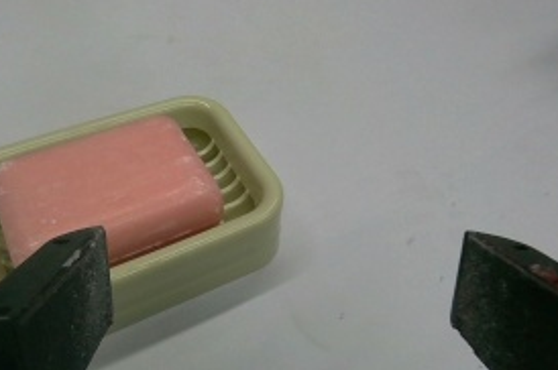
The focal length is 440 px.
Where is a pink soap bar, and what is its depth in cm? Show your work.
Pixel: (123, 179)
Edge pixels: (2, 230), (206, 168)
Apparent span = √((206 − 2)² + (230 − 168)²) = 213 px
Actual span ≈ 7.5 cm
Distance from the camera = focal length × actual span ÷ apparent span = 440 × 7.5 ÷ 213 = 15.5 cm
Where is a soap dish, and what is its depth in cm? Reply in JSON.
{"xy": [176, 273], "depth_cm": 16.6}
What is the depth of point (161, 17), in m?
0.310
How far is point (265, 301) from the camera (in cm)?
18.5
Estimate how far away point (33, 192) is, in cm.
15.6
